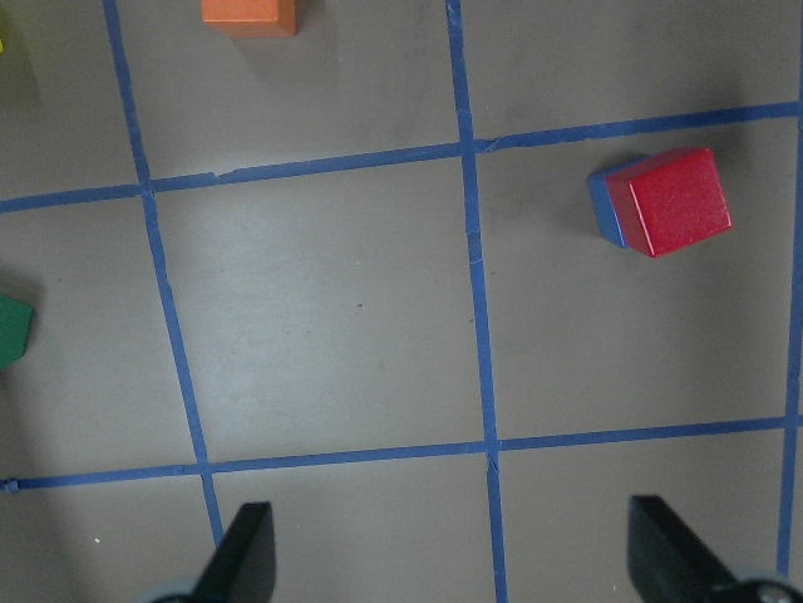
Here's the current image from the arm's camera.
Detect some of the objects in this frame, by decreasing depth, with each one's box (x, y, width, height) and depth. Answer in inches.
1. green cube: [0, 295, 33, 73], 18.2 in
2. red cube: [605, 148, 126, 110], 13.2 in

